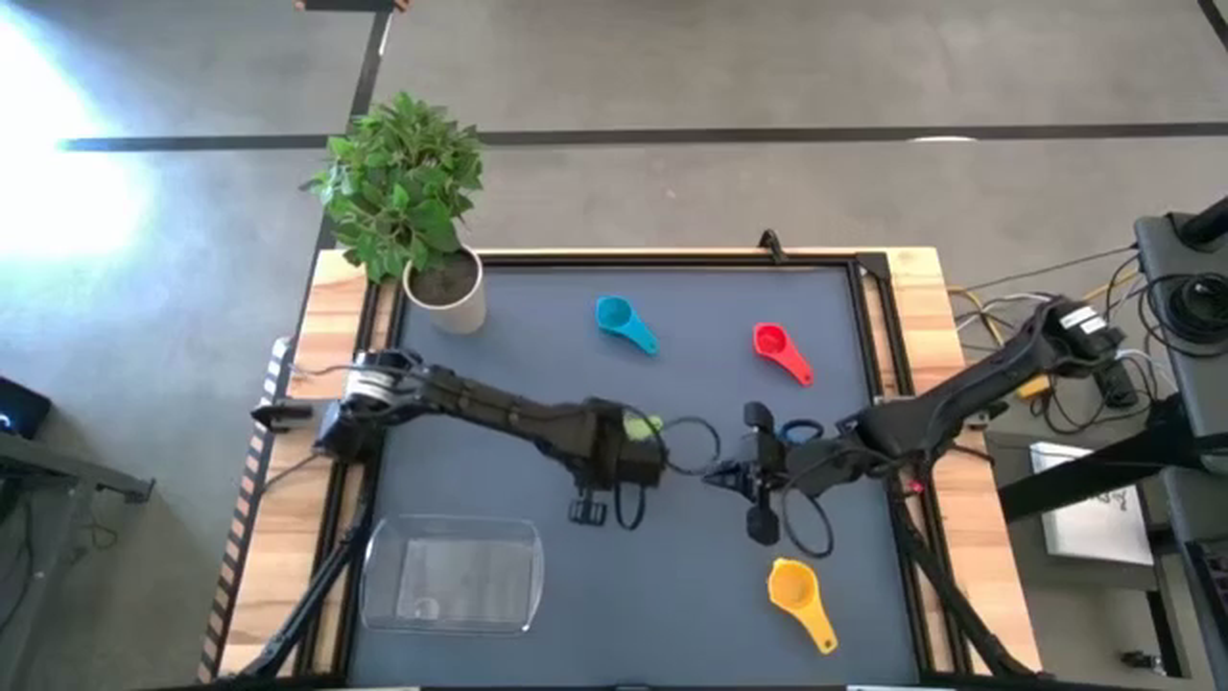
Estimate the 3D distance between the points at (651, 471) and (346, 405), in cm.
37.6
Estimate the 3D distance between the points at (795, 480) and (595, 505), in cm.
28.7
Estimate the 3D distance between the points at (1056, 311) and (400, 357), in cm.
78.3
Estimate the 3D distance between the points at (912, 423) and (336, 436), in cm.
77.6
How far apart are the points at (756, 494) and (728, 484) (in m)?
0.040
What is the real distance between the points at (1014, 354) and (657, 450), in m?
0.429
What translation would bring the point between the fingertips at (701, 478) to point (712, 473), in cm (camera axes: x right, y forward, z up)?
1.4, -1.3, 1.1
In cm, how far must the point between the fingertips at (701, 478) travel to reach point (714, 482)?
2.6
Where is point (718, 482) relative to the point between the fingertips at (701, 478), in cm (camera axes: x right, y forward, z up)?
2.0, -2.5, 0.0
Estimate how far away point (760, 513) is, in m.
0.752
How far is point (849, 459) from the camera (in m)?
0.675
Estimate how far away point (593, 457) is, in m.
0.740
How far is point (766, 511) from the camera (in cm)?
75.3
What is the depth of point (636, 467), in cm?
79.0
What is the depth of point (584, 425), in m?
0.745
